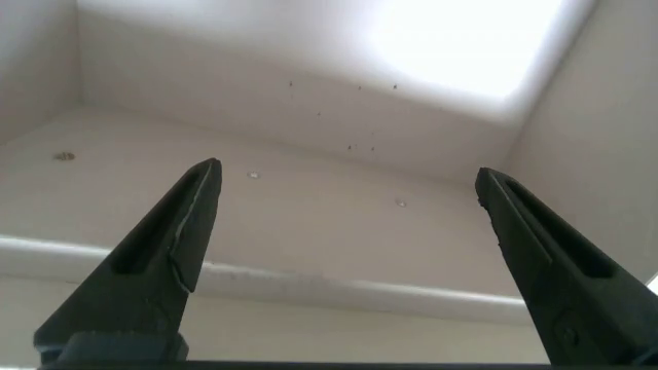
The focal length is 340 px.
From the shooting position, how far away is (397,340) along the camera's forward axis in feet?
0.46

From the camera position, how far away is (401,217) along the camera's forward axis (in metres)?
0.21

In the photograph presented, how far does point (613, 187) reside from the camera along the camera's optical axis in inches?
7.64

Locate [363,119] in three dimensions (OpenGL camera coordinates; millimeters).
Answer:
(27, 48, -252)

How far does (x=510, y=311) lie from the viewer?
16.3 centimetres

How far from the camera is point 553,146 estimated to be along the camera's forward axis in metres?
0.24

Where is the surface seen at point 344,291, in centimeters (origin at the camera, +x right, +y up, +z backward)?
(0.8, -4.6, -14.4)

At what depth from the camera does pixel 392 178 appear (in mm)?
257

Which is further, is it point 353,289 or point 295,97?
point 295,97

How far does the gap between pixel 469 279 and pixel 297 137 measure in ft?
0.49

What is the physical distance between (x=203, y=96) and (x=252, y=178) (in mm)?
78

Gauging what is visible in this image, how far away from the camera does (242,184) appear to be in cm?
18.9

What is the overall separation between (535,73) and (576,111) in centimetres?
4.4

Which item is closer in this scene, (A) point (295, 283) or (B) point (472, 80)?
(A) point (295, 283)

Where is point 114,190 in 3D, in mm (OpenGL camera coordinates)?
(-98, -3, -155)

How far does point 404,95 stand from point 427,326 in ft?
0.53

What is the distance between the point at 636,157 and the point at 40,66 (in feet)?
1.08

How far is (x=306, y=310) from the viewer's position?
140mm

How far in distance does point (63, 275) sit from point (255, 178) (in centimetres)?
10.3

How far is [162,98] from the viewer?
231mm

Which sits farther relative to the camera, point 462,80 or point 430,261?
point 462,80
